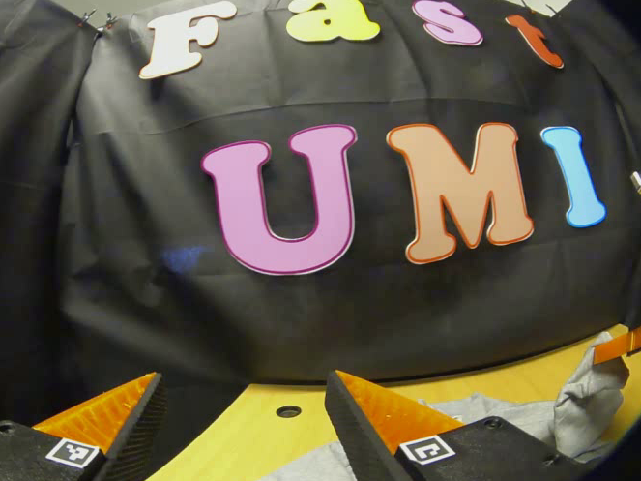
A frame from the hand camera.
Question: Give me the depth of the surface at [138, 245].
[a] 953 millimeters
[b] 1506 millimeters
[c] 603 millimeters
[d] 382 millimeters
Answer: c

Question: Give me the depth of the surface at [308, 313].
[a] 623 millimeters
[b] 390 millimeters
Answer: a

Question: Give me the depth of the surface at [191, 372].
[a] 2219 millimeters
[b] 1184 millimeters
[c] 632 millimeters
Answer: c

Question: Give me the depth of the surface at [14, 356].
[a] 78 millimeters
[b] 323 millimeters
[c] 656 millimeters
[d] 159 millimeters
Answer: b

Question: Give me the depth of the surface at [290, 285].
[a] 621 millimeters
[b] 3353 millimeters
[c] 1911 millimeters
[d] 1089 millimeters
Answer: a

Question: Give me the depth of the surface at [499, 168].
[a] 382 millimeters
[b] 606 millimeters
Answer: b

